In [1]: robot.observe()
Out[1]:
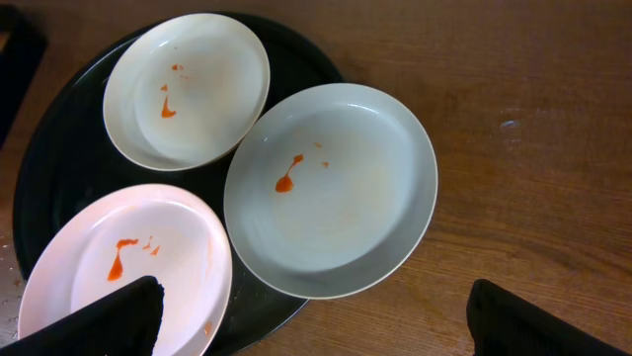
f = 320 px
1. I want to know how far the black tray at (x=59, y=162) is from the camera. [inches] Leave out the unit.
14
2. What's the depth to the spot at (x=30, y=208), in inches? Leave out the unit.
13
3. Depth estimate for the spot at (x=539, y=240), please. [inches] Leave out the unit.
11
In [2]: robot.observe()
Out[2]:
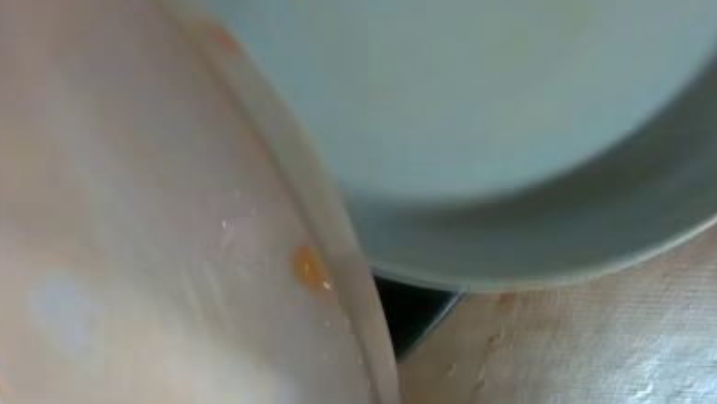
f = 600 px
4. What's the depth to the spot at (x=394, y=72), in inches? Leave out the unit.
7
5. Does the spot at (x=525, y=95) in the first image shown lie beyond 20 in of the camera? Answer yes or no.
No
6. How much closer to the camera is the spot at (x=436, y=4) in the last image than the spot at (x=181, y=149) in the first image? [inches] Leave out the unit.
7
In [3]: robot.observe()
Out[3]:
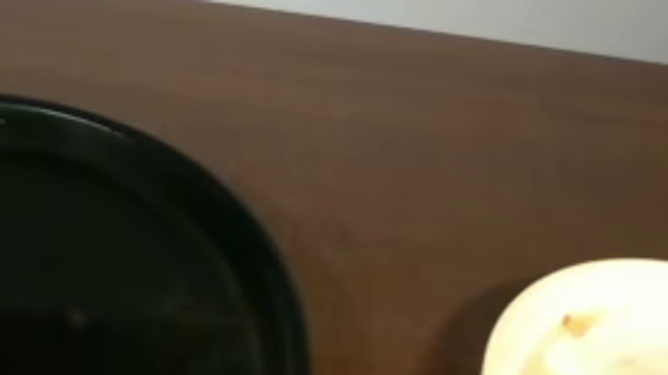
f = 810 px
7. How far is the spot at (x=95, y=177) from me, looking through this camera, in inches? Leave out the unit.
16
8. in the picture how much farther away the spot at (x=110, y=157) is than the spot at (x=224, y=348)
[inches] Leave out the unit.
3
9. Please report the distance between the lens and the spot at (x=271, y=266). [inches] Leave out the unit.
13
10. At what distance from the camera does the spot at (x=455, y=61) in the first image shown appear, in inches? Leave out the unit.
13
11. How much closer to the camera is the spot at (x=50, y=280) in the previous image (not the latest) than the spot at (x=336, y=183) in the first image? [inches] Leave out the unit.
5
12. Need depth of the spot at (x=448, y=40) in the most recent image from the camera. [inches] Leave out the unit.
24
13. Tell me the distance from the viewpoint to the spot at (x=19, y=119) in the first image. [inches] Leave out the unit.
15
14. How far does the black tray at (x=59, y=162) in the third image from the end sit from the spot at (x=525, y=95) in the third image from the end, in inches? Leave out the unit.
20
